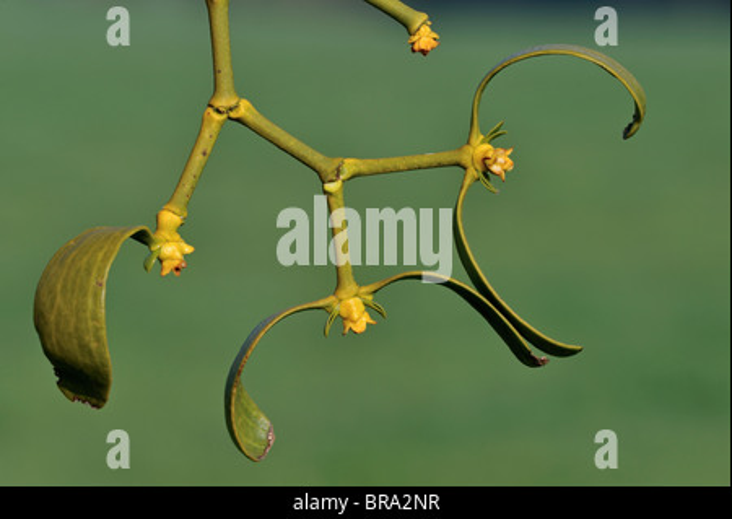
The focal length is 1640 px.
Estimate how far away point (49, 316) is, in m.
0.346
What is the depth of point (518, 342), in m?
0.386
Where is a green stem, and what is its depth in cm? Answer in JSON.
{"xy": [404, 163], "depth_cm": 35.9}
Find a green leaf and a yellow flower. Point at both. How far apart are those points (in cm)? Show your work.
Green leaf: at (490, 290), depth ≈ 37.5 cm
Yellow flower: at (171, 243), depth ≈ 35.2 cm
Gap across the image ≈ 7.1 cm
Depth gap = 37.5 - 35.2 = 2.3 cm
Distance = √(gap across the image² + depth gap²) = √(7.1² + 2.3²) = 7.5 cm
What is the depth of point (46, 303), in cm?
34.6
